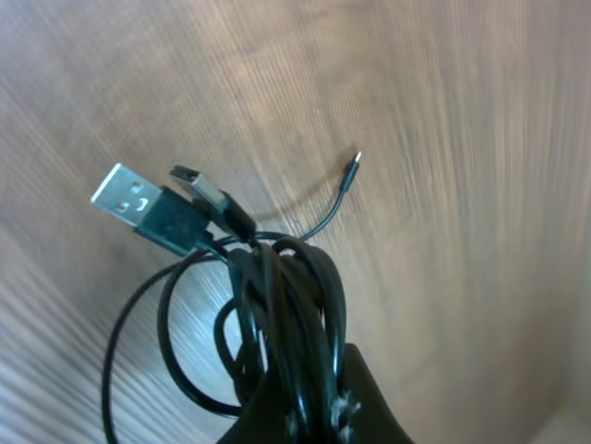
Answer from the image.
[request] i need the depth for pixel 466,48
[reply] 11.1 inches
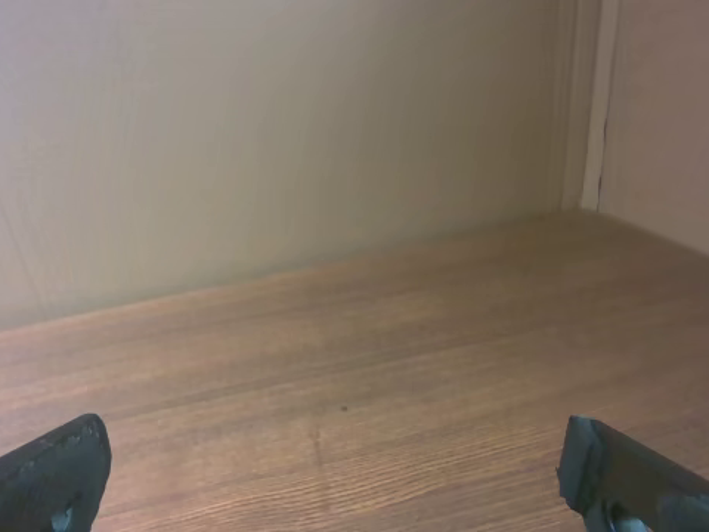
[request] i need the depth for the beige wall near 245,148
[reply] 22.6 inches
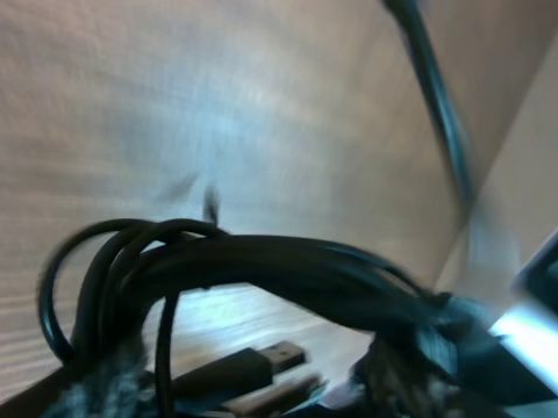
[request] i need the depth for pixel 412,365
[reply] 2.9 inches
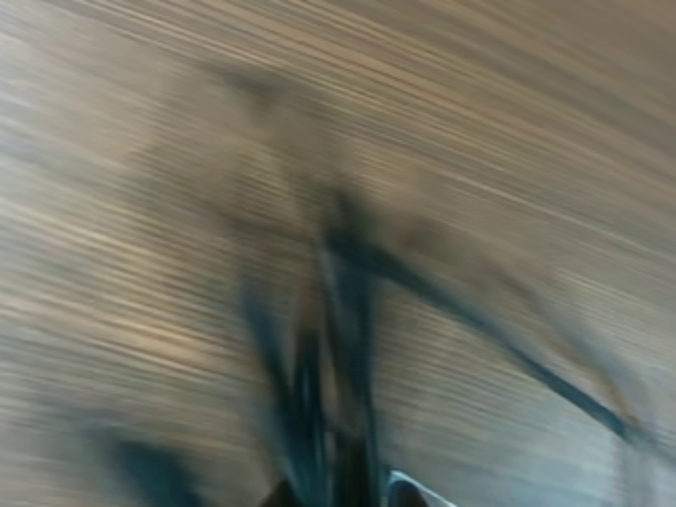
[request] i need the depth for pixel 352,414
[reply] 9.5 inches
